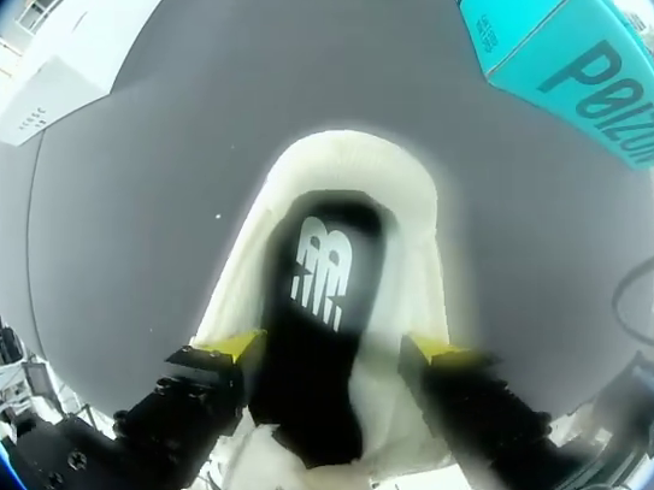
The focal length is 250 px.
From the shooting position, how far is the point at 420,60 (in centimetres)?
16.7

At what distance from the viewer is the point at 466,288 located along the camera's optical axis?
6.74 inches

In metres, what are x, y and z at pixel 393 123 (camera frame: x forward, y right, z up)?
(0.168, 0.048, 0.090)

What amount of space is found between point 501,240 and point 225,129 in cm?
23.4

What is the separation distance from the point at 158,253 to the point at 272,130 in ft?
0.43

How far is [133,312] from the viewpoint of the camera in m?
0.17

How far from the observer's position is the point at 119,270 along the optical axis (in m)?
0.17

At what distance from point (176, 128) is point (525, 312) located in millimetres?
344

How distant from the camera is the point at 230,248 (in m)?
0.17

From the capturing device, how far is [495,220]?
17.0 cm

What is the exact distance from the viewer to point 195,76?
16.8 cm

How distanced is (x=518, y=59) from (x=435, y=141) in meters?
0.12

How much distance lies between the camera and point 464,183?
6.67 inches

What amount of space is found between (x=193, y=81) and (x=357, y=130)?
0.506 feet

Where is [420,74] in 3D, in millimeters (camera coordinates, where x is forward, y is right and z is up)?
(167, 77, 143)

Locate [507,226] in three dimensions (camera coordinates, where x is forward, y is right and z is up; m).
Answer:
(0.170, 0.148, 0.014)

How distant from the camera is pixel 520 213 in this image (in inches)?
6.68

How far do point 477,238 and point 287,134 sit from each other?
0.16 m
